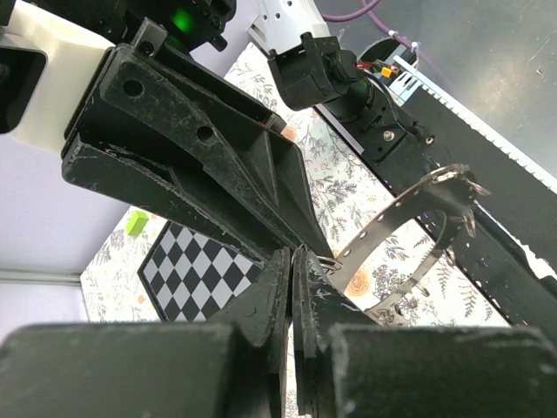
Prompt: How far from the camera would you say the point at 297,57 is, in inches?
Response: About 16.4 inches

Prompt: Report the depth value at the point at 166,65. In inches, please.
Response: About 6.9 inches

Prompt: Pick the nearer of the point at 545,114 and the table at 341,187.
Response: The point at 545,114

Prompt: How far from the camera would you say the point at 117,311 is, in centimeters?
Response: About 82.1 centimeters

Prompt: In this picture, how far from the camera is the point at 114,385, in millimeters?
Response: About 31 millimeters

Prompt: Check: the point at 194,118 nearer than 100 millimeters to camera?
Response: No

